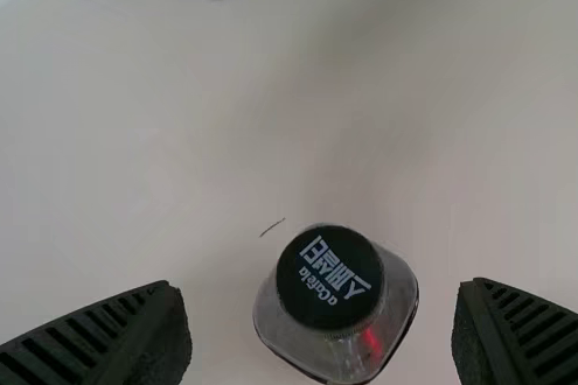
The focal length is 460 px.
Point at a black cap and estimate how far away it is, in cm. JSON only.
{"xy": [329, 270], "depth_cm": 15.2}
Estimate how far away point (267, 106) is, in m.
0.364
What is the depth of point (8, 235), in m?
0.335
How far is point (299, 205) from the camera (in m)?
0.341
